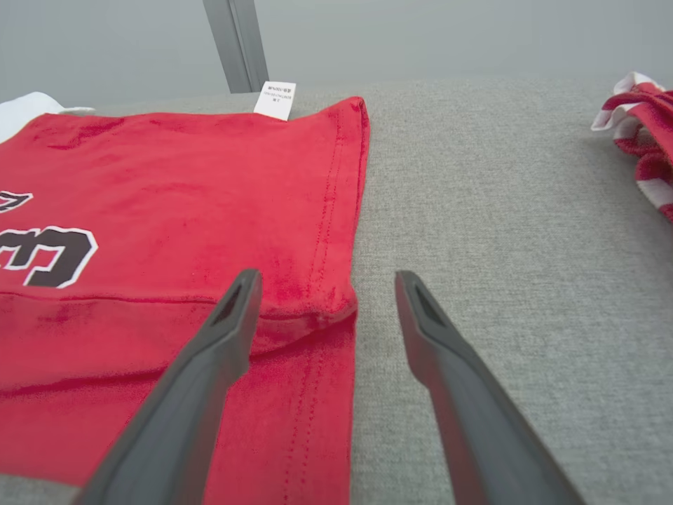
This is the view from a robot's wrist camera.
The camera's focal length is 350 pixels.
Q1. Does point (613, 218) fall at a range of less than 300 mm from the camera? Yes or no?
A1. Yes.

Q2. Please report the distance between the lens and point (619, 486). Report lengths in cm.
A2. Roughly 11 cm.

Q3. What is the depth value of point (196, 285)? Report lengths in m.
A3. Roughly 0.16 m.

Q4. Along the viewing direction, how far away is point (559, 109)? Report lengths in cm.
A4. Roughly 26 cm.

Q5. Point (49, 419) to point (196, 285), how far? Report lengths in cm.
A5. Roughly 7 cm.

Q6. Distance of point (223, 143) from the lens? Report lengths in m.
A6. Roughly 0.24 m.

